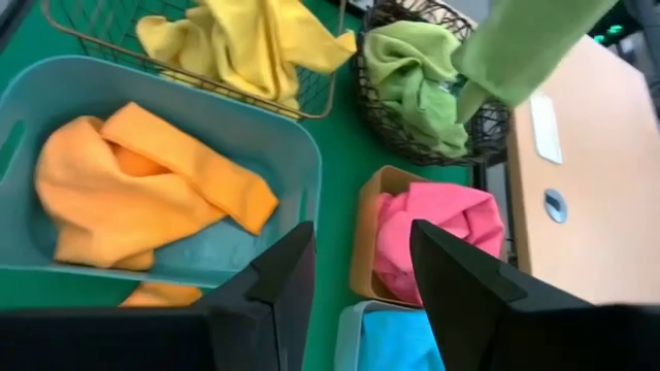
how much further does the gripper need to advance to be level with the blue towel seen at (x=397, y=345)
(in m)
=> Approx. 0.200 m
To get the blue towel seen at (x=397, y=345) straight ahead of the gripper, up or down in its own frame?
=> Down
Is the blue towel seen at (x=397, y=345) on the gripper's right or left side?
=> Right
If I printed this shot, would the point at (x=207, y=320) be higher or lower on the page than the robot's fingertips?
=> Lower
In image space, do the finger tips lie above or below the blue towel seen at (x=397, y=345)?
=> Above
